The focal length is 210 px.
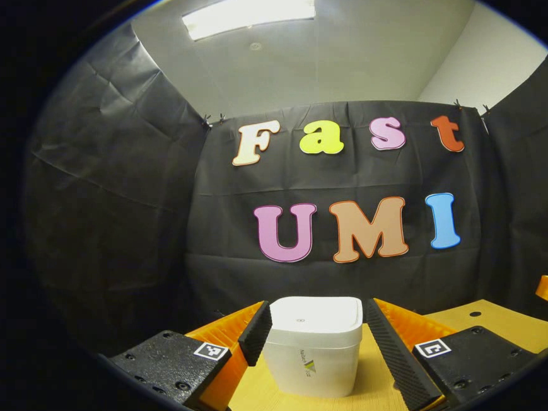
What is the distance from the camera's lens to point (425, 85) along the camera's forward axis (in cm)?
141.1

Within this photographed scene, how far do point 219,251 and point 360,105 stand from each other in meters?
1.16

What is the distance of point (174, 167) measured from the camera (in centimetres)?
89.2

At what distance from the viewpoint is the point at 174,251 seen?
2.818 feet

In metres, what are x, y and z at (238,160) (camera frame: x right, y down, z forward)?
(-0.198, -0.267, 1.030)

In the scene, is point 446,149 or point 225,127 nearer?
point 446,149

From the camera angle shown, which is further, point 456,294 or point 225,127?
point 225,127

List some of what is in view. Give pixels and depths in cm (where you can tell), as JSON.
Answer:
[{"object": "white bin", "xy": [313, 348], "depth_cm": 25.6}, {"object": "wooden table", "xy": [502, 323]}]

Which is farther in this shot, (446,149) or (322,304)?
(446,149)

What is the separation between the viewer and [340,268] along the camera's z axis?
2.542ft

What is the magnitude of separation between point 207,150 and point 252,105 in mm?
1511

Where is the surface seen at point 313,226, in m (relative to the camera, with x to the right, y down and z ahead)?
(0.167, 0.103, 0.832)

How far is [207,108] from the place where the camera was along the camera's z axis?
7.281 ft

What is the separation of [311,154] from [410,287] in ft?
2.75

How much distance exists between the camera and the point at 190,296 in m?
0.88

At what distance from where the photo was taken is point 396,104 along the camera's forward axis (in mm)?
836

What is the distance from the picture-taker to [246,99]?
2.09 m

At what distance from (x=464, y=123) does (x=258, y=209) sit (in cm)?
126.7
